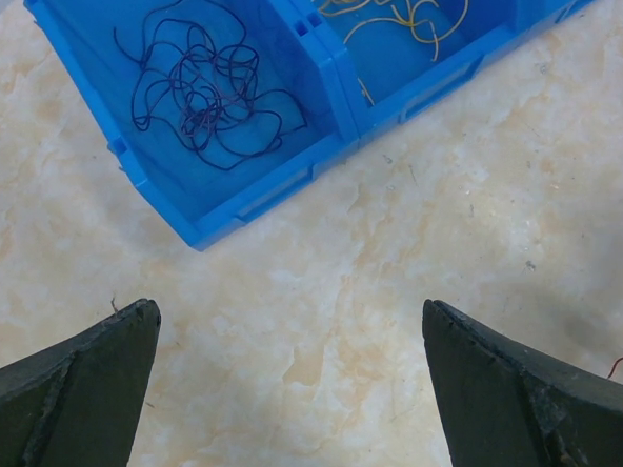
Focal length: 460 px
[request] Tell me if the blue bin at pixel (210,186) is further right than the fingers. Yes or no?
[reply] No
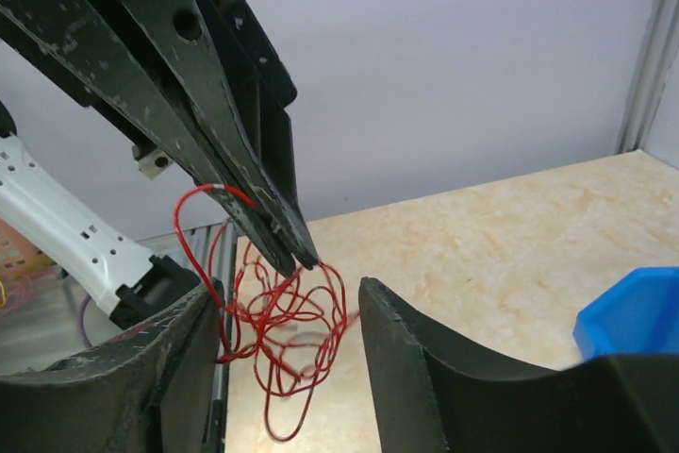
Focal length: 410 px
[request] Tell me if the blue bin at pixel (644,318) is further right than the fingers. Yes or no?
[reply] Yes
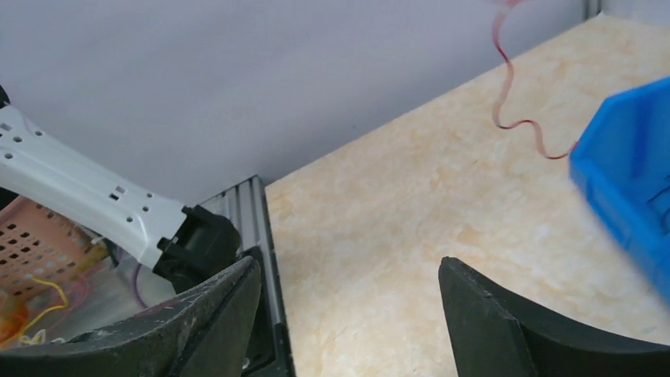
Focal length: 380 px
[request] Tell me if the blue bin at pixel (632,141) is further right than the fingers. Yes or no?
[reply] Yes
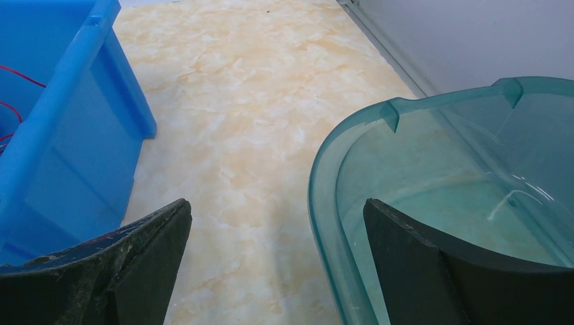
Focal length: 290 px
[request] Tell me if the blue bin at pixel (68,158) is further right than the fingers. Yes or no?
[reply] No
